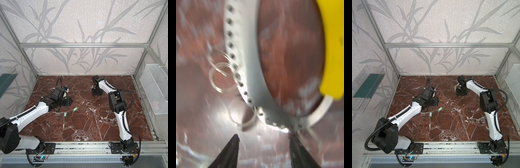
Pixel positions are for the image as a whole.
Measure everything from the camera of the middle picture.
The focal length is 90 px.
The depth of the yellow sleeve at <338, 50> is 68 millimeters.
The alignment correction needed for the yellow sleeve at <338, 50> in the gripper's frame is 56 millimeters right and 77 millimeters up.
